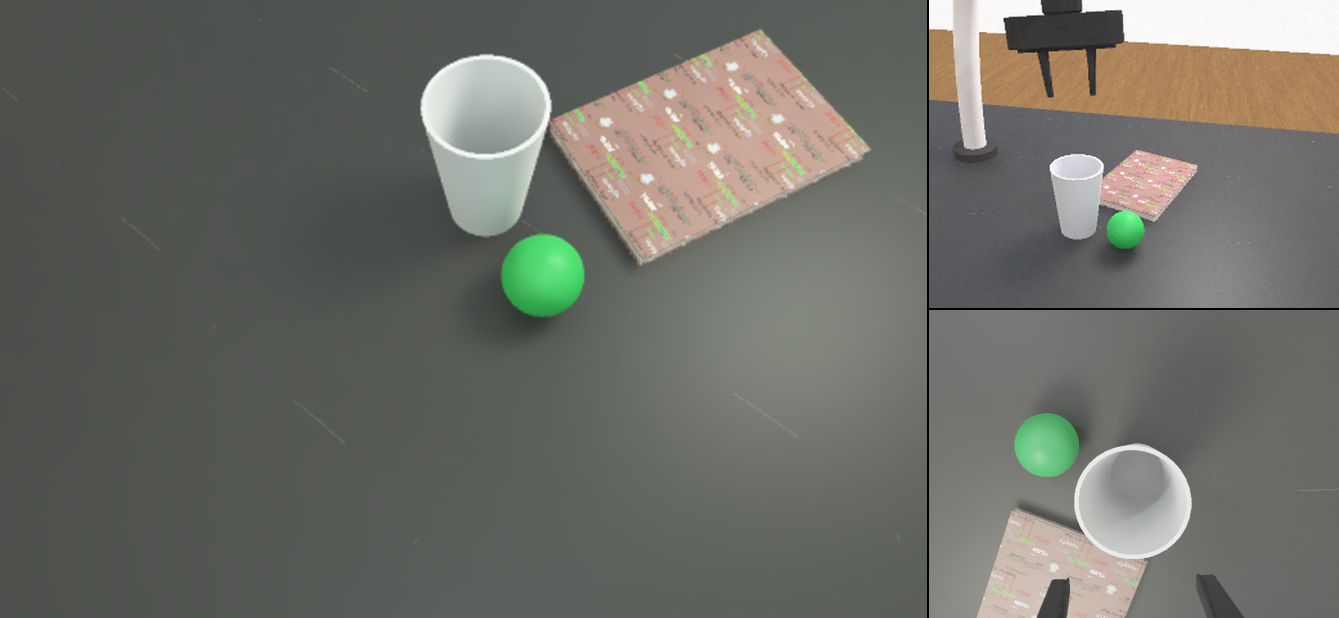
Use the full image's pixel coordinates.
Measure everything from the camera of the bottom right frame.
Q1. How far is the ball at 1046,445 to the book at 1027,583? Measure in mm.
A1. Approx. 155 mm.

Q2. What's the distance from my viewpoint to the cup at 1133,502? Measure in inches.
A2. Approx. 15.3 in.

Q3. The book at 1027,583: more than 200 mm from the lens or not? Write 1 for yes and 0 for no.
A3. 1

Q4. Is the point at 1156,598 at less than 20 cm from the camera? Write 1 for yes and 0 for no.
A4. 0

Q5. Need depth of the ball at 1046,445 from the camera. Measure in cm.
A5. Approx. 33.8 cm.

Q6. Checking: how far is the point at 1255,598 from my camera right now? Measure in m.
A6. Approx. 0.411 m.

